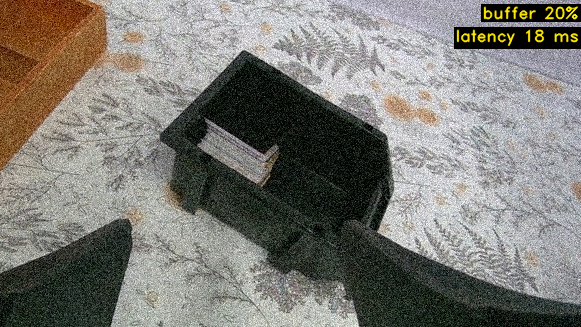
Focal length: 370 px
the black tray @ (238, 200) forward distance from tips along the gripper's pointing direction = 7.9 cm
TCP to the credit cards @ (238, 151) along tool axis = 11.5 cm
